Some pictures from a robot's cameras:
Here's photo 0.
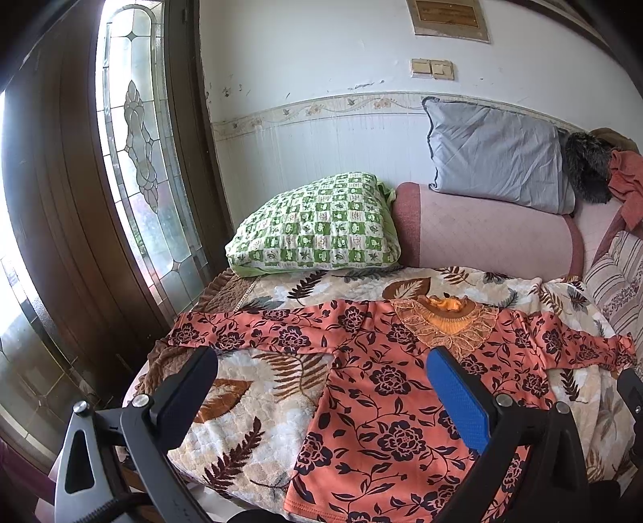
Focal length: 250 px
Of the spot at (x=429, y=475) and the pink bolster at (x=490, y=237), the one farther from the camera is the pink bolster at (x=490, y=237).
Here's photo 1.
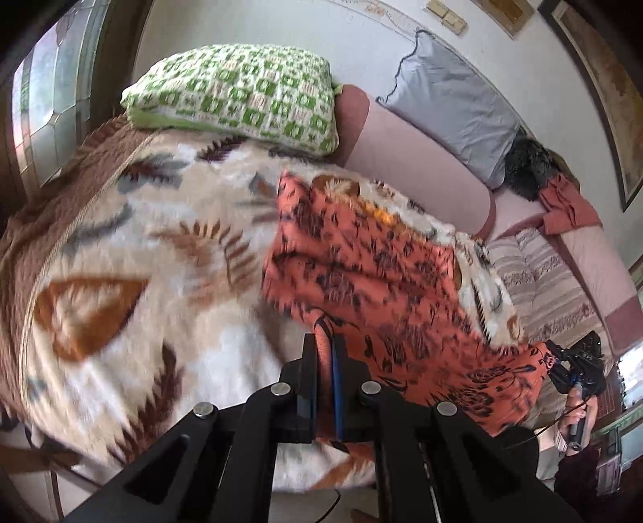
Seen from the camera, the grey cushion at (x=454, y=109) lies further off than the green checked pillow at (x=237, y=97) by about 10 in.
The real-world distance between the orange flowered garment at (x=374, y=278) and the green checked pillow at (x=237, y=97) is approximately 18 in.
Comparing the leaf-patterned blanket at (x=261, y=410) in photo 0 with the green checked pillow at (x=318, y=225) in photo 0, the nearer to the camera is the leaf-patterned blanket.
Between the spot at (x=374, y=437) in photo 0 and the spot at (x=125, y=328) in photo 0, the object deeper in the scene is the spot at (x=125, y=328) in photo 0.
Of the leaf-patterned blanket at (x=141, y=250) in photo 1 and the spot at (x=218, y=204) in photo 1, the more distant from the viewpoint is the spot at (x=218, y=204) in photo 1.
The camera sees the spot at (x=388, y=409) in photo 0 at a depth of 14 in.
